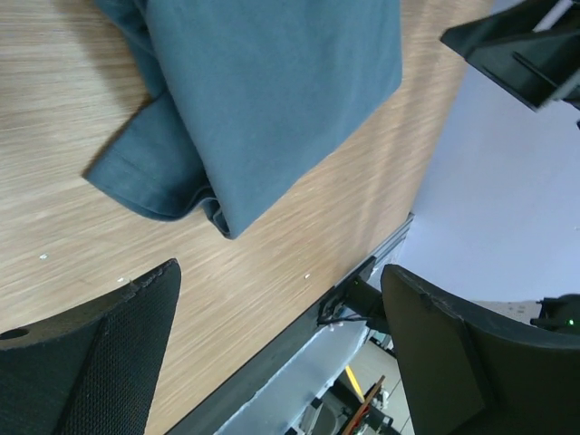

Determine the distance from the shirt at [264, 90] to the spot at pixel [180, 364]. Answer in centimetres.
29.0 centimeters
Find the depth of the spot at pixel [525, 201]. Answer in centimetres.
73.3 centimeters
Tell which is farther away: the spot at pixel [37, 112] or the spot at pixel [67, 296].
the spot at pixel [67, 296]
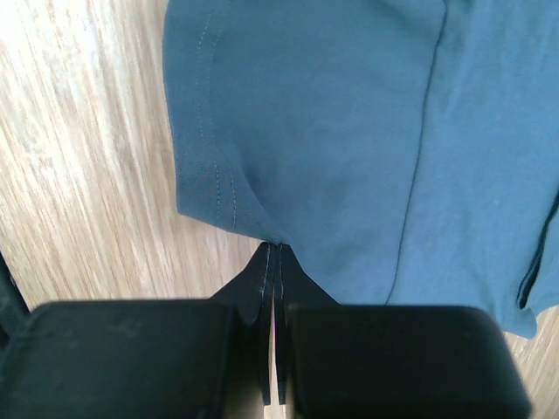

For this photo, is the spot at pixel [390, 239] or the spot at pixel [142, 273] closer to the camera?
the spot at pixel [142, 273]
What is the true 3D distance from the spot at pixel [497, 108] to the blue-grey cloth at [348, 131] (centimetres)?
9.6 centimeters
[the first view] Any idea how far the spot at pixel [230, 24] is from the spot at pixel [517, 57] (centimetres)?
24.9 centimeters
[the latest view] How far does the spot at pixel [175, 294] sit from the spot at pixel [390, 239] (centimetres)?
13.6 centimeters
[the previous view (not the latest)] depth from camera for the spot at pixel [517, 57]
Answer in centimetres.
29.2 centimeters
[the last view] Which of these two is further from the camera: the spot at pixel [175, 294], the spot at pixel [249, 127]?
the spot at pixel [175, 294]
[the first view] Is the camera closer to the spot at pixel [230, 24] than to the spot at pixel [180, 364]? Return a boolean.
true
